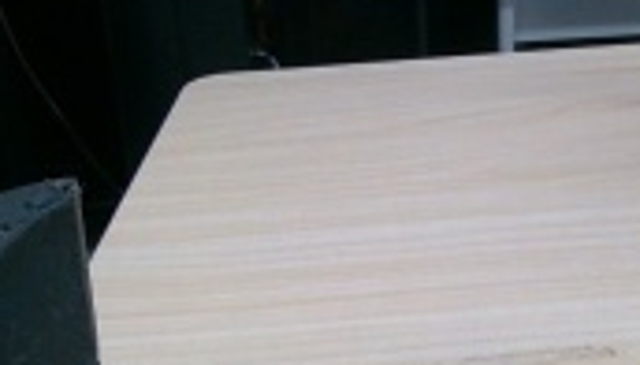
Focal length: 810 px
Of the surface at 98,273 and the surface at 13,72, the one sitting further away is the surface at 13,72.
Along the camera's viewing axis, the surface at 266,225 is 0.330 m out.
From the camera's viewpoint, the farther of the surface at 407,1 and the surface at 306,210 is the surface at 407,1.
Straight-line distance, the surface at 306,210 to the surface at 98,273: 0.084 m.
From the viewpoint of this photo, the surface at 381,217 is 0.327 m away.
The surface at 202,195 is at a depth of 0.363 m.
